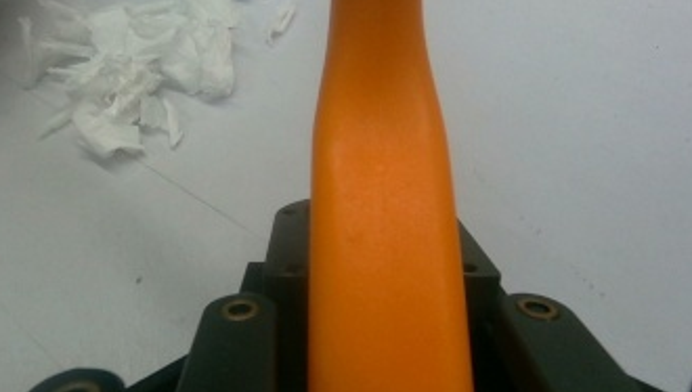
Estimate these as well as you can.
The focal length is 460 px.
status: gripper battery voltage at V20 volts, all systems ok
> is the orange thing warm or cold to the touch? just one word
unknown
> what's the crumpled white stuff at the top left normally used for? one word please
wiping
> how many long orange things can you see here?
there's one long orange thing.
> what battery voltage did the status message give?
the battery voltage was given as V20 volts.
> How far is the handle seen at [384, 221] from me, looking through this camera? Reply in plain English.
The handle seen at [384, 221] lies at roughly 7.4cm from the camera.
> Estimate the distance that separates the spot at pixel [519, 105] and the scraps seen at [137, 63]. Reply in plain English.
Measured point to point, the spot at pixel [519, 105] and the scraps seen at [137, 63] are 21.2cm apart.
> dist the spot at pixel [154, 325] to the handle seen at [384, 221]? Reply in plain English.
The real-world distance between the spot at pixel [154, 325] and the handle seen at [384, 221] is approximately 14.8cm.
